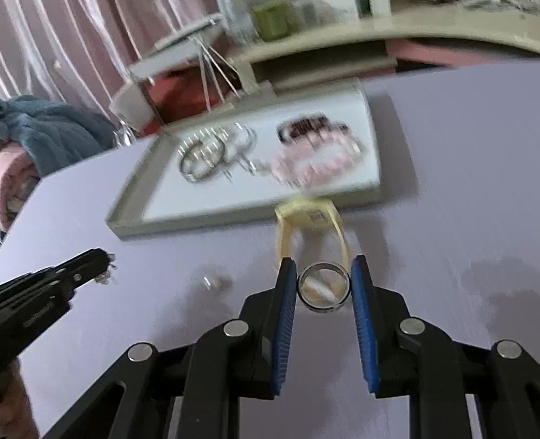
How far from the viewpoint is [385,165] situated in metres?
0.282

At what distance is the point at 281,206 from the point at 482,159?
19.0cm

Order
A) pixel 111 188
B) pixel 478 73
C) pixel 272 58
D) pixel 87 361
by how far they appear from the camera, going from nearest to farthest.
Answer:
pixel 87 361
pixel 478 73
pixel 111 188
pixel 272 58

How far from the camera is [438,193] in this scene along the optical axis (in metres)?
0.239

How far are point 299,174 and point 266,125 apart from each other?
0.393 ft

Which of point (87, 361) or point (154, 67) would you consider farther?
point (154, 67)

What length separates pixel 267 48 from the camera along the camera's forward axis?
0.670 meters

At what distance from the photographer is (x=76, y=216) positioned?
43.6 centimetres

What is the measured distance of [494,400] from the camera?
5.1 cm

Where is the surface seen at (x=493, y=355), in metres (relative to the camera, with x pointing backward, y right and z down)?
(-0.058, 0.051, 0.035)

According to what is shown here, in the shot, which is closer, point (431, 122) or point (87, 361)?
point (87, 361)

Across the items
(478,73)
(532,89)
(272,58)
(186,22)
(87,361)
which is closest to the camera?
(87,361)

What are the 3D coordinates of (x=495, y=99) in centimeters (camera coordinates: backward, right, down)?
(-28.7, 26.2, -13.9)

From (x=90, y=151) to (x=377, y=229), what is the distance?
1197 mm

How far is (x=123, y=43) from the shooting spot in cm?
93.6

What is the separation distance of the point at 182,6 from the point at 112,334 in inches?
39.68

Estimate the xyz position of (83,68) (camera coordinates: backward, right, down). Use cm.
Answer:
(-100.8, -77.4, -55.8)

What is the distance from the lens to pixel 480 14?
0.515 meters

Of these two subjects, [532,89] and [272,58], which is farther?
[272,58]

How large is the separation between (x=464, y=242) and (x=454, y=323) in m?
0.065

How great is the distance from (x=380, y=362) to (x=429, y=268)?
0.513ft

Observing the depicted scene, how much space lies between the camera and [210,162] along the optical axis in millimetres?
386

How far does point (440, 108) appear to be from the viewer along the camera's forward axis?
310 millimetres
